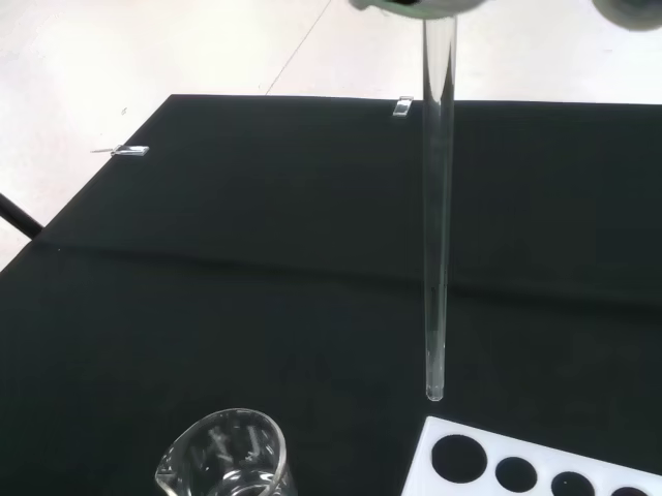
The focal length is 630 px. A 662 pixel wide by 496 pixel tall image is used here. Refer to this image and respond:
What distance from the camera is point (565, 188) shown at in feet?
2.132

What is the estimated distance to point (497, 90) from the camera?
1357 mm

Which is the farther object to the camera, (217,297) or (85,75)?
(85,75)

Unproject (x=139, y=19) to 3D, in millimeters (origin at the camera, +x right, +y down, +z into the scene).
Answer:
(-765, -905, 2504)

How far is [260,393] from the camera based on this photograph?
500mm

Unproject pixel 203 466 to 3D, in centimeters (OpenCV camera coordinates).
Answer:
(-7.9, 13.2, 38.5)

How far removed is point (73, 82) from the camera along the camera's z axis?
2208 mm

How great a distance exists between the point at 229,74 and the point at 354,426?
1797mm

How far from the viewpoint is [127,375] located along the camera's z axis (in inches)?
20.83

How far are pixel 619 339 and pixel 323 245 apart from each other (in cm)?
27.7

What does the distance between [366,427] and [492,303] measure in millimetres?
160

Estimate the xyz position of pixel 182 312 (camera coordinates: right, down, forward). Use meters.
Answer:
(-0.138, 0.058, 0.578)

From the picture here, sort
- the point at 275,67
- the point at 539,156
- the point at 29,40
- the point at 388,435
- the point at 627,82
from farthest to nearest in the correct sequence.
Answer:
1. the point at 29,40
2. the point at 275,67
3. the point at 627,82
4. the point at 539,156
5. the point at 388,435

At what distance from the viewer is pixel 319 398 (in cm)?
48.9

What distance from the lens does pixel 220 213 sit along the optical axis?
68.9 centimetres

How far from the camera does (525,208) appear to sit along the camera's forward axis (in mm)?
634

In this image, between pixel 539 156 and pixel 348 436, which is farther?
pixel 539 156

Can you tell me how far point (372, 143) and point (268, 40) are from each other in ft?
5.272

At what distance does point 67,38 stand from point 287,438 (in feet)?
8.160

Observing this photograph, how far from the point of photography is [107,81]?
2.181 meters

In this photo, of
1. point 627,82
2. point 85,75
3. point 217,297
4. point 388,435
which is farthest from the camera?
point 85,75

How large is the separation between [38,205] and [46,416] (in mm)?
1362

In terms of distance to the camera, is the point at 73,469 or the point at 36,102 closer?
the point at 73,469
